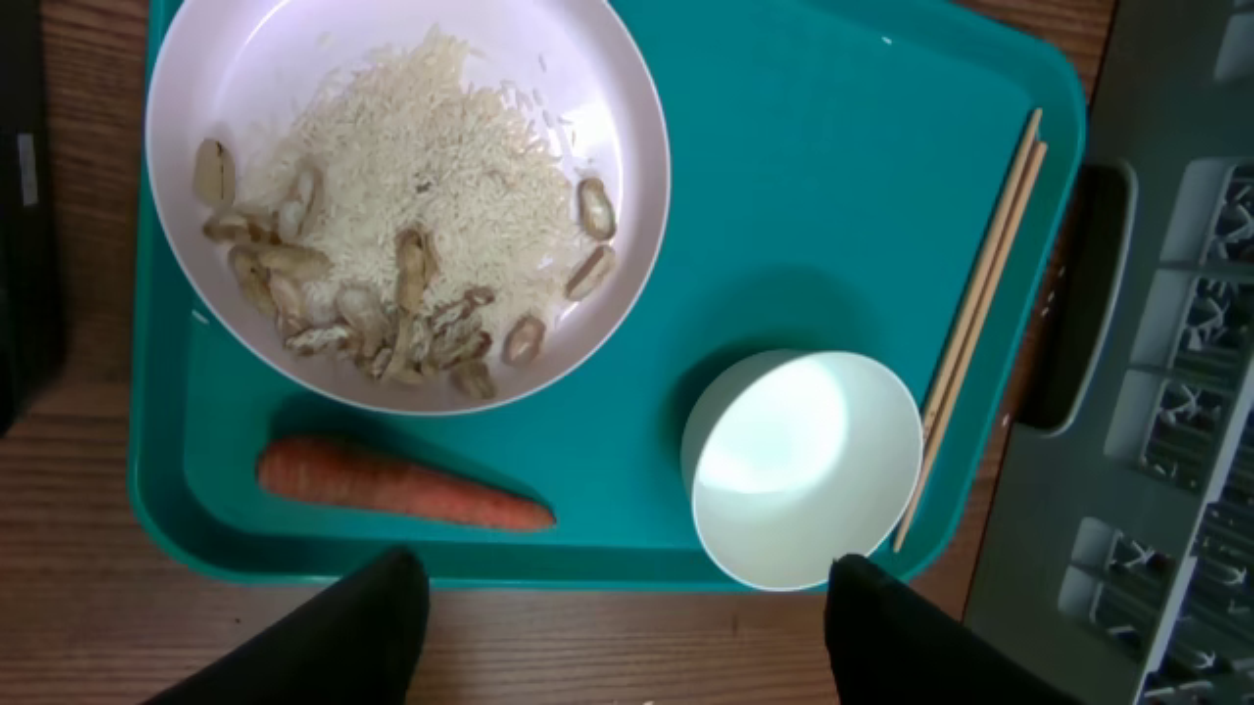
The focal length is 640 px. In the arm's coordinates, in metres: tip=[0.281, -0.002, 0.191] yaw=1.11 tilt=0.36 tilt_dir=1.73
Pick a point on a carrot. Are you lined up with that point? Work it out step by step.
Carrot: pixel (316, 470)
Spot straight below the gripper: (498, 327)
Gap right in the picture: about -0.073 m
Gap up in the picture: about -0.050 m
Picture right, in the arm's axes = (cos(yaw), sin(yaw)) = (cos(1.11), sin(1.11)) = (0.445, 0.896)
Picture up, in the arm's axes = (-sin(yaw), cos(yaw)) = (-0.896, 0.445)
Move = gap right * picture right + gap up * picture up = -0.073 * (0.445, 0.896) + (-0.050) * (-0.896, 0.445) = (0.012, -0.088) m
Goal = tip + move = (0.281, -0.002) + (0.012, -0.088) = (0.293, -0.090) m
Distance to move = sqrt(0.012^2 + (-0.088)^2) = 0.089 m
Lined up (within 0.02 m)? 0.089 >= 0.02, so no
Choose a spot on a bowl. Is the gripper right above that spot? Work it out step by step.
Bowl: pixel (249, 49)
Spot straight below the gripper: (498, 327)
Gap right in the picture: about -0.082 m
Gap up in the picture: about 0.104 m
Picture right, in the arm's axes = (cos(yaw), sin(yaw)) = (cos(1.11), sin(1.11)) = (0.445, 0.896)
Picture up, in the arm's axes = (-sin(yaw), cos(yaw)) = (-0.896, 0.445)
Move = gap right * picture right + gap up * picture up = -0.082 * (0.445, 0.896) + 0.104 * (-0.896, 0.445) = (-0.130, -0.027) m
Goal = tip + move = (0.281, -0.002) + (-0.130, -0.027) = (0.151, -0.029) m
Distance to move = sqrt((-0.130)^2 + (-0.027)^2) = 0.133 m
Lined up (within 0.02 m)? 0.133 >= 0.02, so no
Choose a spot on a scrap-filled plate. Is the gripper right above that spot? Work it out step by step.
Scrap-filled plate: pixel (445, 108)
Spot straight below the gripper: (498, 327)
Gap right in the picture: about -0.016 m
Gap up in the picture: about 0.087 m
Picture right, in the arm's axes = (cos(yaw), sin(yaw)) = (cos(1.11), sin(1.11)) = (0.445, 0.896)
Picture up, in the arm's axes = (-sin(yaw), cos(yaw)) = (-0.896, 0.445)
Move = gap right * picture right + gap up * picture up = -0.016 * (0.445, 0.896) + 0.087 * (-0.896, 0.445) = (-0.085, 0.024) m
Goal = tip + move = (0.281, -0.002) + (-0.085, 0.024) = (0.196, 0.022) m
Distance to move = sqrt((-0.085)^2 + 0.024^2) = 0.088 m
Lined up (within 0.02 m)? 0.088 >= 0.02, so no
